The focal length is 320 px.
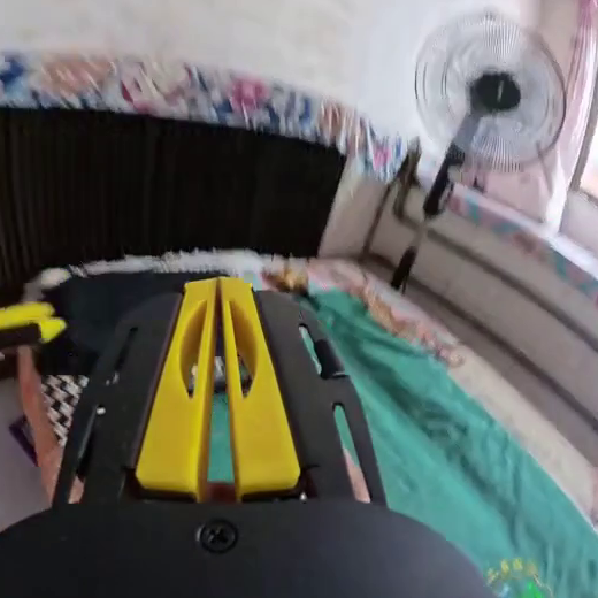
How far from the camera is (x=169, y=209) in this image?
30.37 inches

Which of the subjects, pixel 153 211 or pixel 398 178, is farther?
pixel 398 178

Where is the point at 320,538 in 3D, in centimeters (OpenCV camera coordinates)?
(0.6, 4.0, 4.6)

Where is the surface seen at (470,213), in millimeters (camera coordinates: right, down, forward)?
(769, -361, 1324)

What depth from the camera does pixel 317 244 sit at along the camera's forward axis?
1.21 meters

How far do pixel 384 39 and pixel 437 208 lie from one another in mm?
688

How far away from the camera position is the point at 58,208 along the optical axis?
22.83 inches

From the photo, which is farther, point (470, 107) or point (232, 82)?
point (470, 107)

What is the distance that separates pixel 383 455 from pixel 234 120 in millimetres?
792

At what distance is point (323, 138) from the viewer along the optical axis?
3.126ft

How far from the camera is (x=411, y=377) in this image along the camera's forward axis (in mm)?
647

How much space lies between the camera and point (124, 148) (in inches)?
24.20

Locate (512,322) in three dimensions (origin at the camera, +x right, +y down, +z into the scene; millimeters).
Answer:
(946, 103, 1293)

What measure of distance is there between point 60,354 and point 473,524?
67.8 cm

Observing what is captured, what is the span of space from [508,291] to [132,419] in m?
1.55

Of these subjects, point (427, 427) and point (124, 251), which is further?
point (124, 251)

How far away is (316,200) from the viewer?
3.551 feet

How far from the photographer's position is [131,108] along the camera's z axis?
0.57 metres

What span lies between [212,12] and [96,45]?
1.056ft

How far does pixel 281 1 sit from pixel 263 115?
0.40 meters

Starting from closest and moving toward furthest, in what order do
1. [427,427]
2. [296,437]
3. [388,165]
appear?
[296,437]
[427,427]
[388,165]

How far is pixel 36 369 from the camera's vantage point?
422mm

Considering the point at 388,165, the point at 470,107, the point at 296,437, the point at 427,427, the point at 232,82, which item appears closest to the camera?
the point at 296,437
